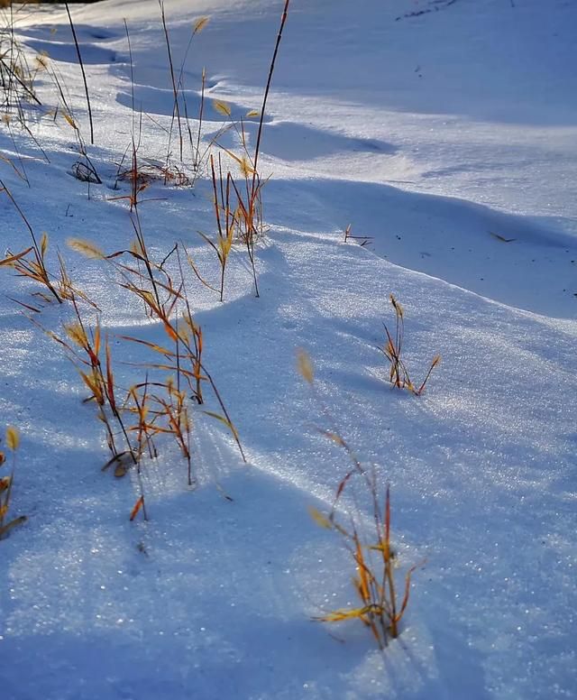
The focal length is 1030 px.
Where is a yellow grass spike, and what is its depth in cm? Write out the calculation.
Position in the image: (344, 614)
Endpoints: (314, 619), (371, 609)
Apparent span = sqrt((371 - 314)^2 + (619 - 609)^2) = 58 px
Real span ≈ 5.6 cm
Depth = focal length * real span / apparent span = 1030 * 5.6 / 58 = 99.4 cm
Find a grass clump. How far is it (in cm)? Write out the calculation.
Position in the image: (365, 546)
Endpoints: (306, 354), (387, 643)
Apparent span = sqrt((387 - 306)^2 + (643 - 354)^2) = 300 px
Real span ≈ 29.9 cm
Depth = focal length * real span / apparent span = 1030 * 29.9 / 300 = 102.7 cm
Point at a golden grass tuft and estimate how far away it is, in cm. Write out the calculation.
Position in the image: (398, 352)
Endpoints: (389, 296), (415, 395)
Apparent span = sqrt((415 - 389)^2 + (395 - 296)^2) = 102 px
Real span ≈ 14.1 cm
Depth = focal length * real span / apparent span = 1030 * 14.1 / 102 = 142.4 cm
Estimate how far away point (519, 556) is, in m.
1.095
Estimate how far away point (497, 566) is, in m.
1.078
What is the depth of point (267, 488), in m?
1.145
